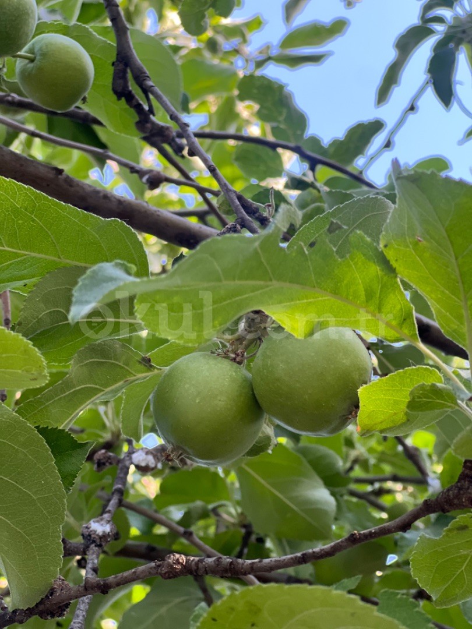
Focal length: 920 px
(1) I'd like the distance from the camera to the unripe apple located at [312, 379].
Solution: 30.7cm
(2) I'm trying to figure out if the spot at [39, 78] or the spot at [15, 480] is closer to the camera. Which?
Solution: the spot at [15, 480]
(3) Estimate the camera's range to the serrated leaf located at [268, 288].
Solution: 28.9cm
(4) Straight-line distance, the spot at [39, 78] to the serrated leaf located at [268, 288]?
Solution: 19.2cm
(5) Estimate, in the real 3D scene, the distance from the apple cluster located at [273, 390] to the unripe apple located at [312, 379].
Solution: 1.4cm
(6) What's the camera depth reading for the apple cluster located at [273, 390]?
Solution: 31.1cm
(7) How far back from the lens is the spot at [347, 366]?
Solution: 30.9cm
